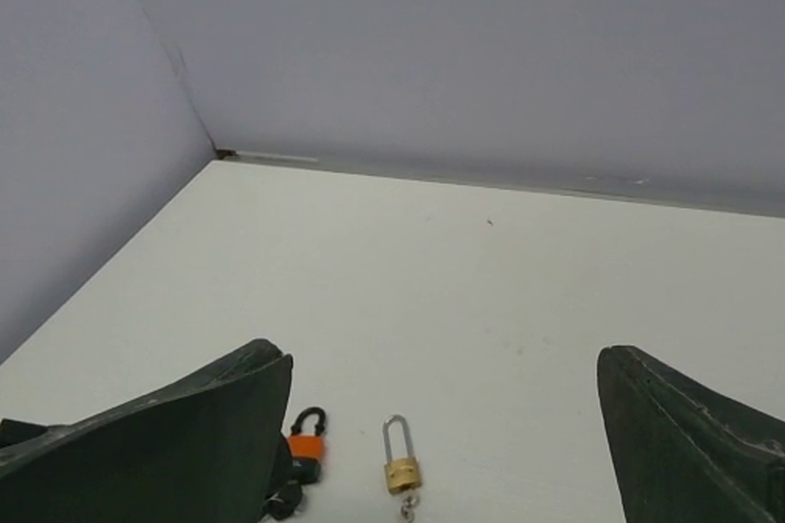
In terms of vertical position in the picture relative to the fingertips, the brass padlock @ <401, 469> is further down.
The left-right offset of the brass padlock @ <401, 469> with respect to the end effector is 0.042 m to the left.
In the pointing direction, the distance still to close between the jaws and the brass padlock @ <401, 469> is 0.137 m.
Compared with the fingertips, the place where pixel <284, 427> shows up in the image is lower.
